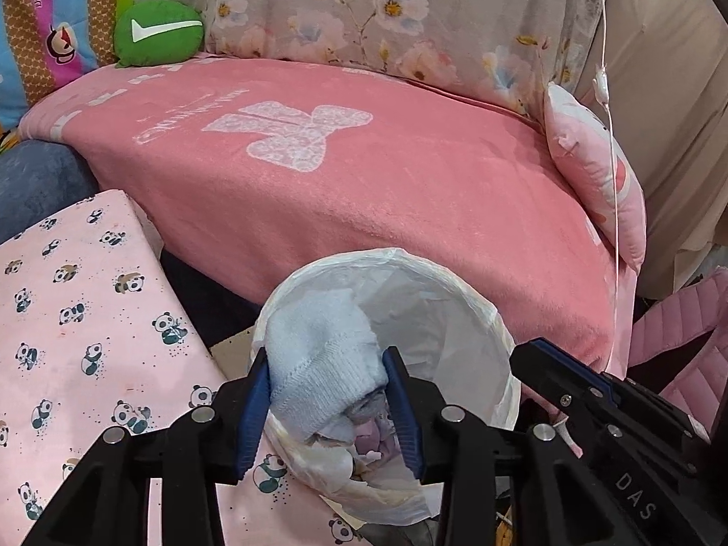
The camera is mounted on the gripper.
Operator: Measure the trash bin located at <486, 313> to the pink blanket located at <348, 185>, straight line.
Robot: about 0.212 meters
Operator: Not the length, the width: how wide is the pale blue sock located at <322, 369>?
Robot: about 0.037 meters
Operator: The trash bin located at <486, 313> or the green round cushion located at <159, 32>: which one is nearer the camera?
Robot: the trash bin
